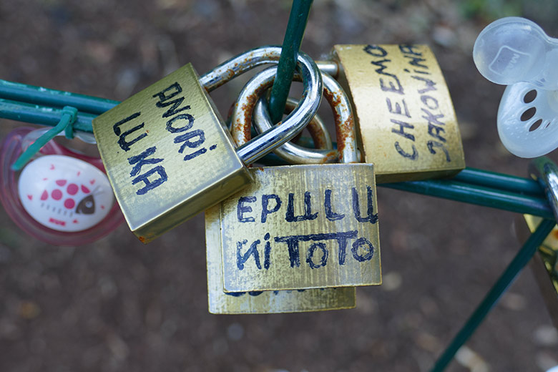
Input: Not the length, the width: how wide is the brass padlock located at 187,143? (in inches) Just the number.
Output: 1.6
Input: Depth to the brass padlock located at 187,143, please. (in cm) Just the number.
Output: 21.9
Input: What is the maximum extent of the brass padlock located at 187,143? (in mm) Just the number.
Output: 72
